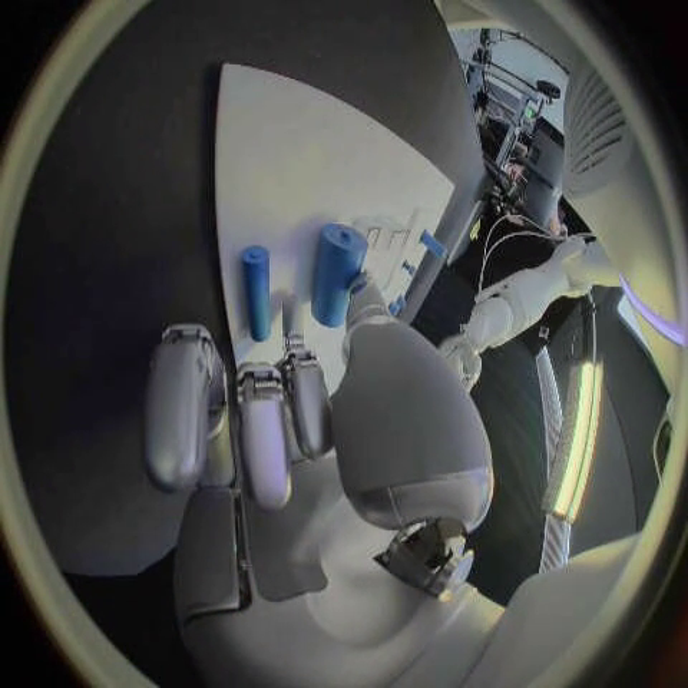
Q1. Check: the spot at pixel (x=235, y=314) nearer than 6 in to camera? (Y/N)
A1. Y.

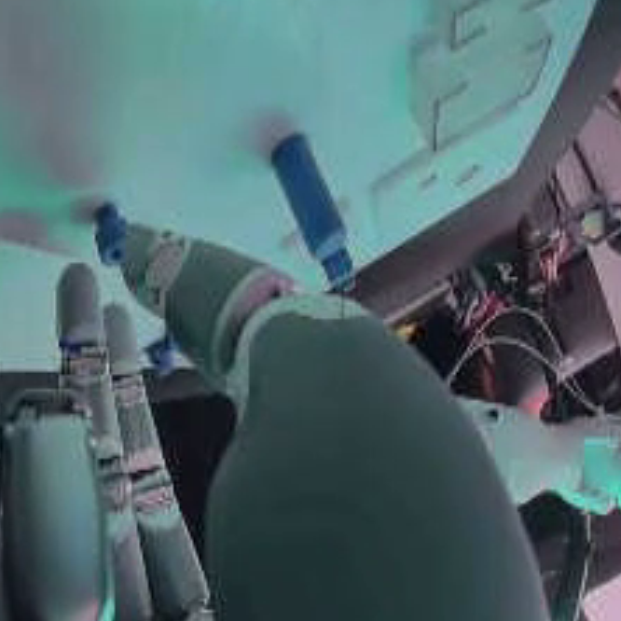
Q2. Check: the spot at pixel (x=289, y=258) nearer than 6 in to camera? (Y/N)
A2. N.

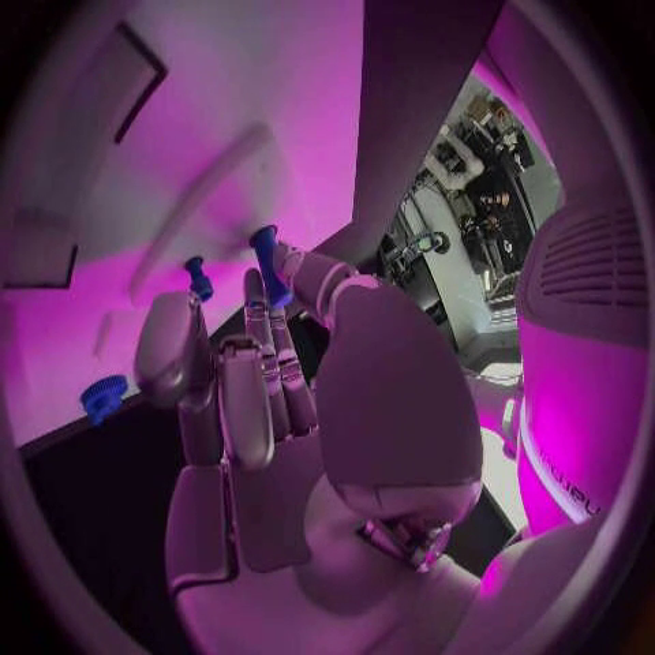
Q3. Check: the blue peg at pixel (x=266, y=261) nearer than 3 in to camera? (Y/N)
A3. N.

